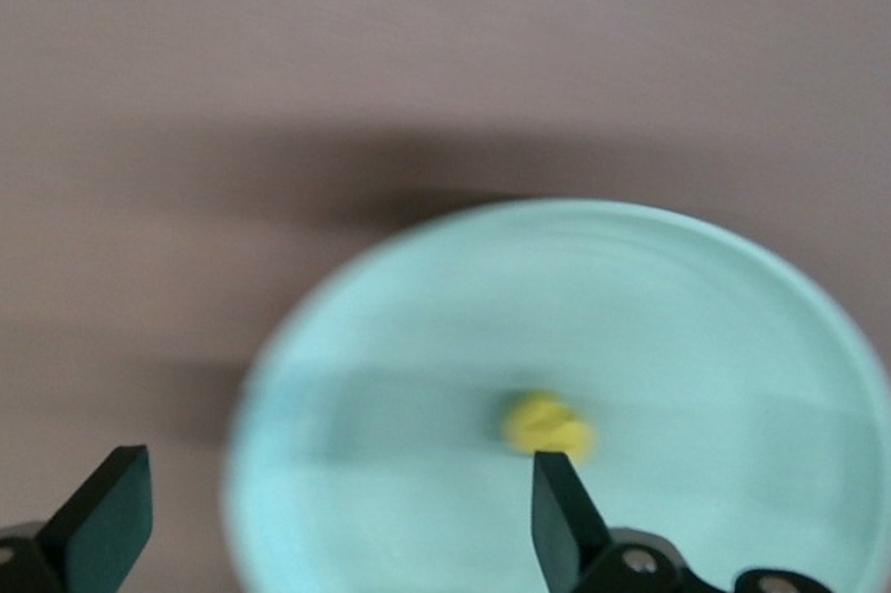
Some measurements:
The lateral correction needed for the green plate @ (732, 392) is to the right.
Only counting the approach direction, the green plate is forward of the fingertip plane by 3.9 centimeters.
